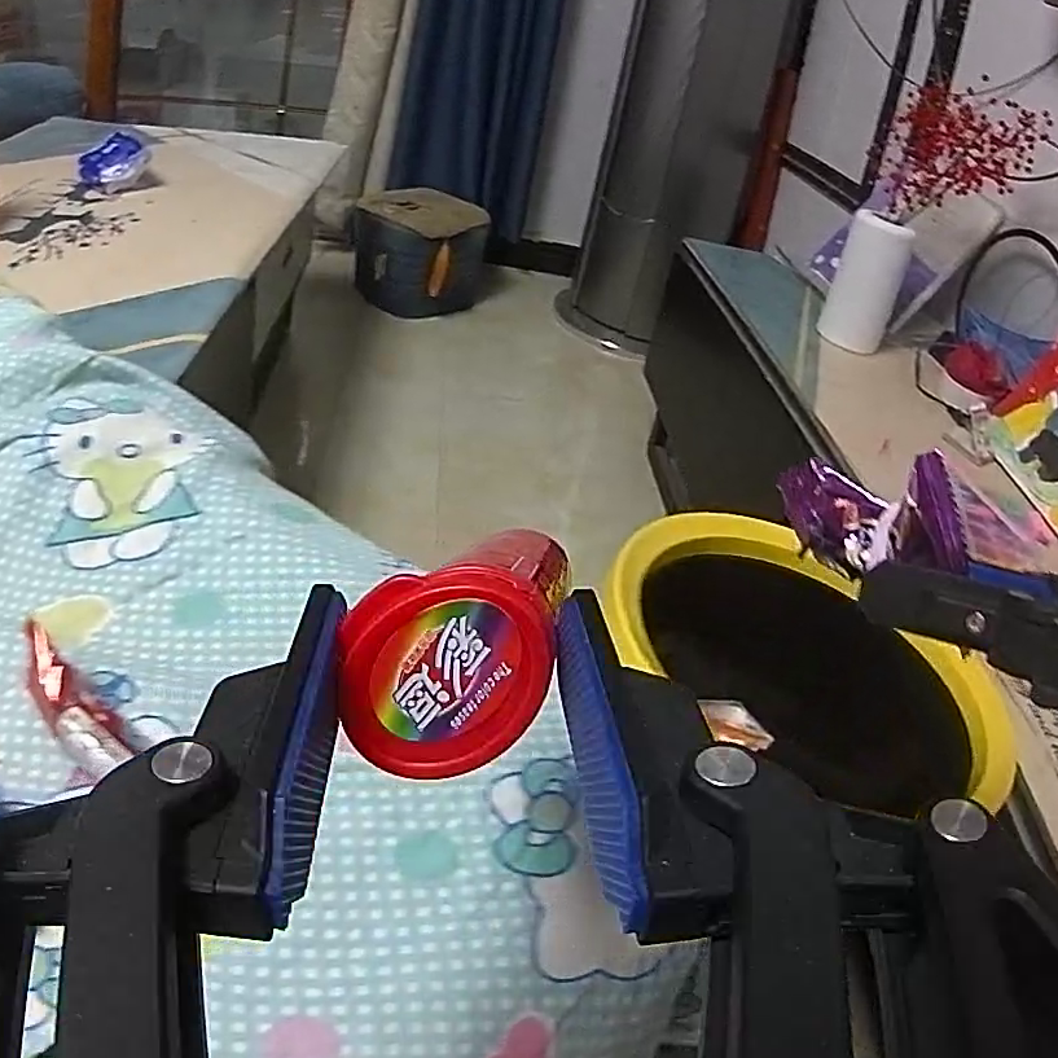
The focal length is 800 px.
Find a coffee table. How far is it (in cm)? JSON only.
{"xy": [200, 213], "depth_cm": 111.9}
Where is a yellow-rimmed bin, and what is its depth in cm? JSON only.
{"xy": [971, 707], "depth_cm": 39.0}
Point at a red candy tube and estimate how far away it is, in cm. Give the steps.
Pixel: (446, 679)
Edges: (339, 654), (554, 658)
Apparent span = √((554 − 339)² + (658 − 654)²) = 215 px
Actual span ≈ 3.1 cm
Depth = focal length × actual span / apparent span = 800 × 3.1 / 215 = 11.5 cm
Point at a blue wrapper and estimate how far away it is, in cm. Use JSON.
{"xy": [115, 161], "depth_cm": 114.3}
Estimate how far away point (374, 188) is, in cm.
208.7
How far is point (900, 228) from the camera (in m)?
0.952
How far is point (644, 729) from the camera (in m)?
0.087
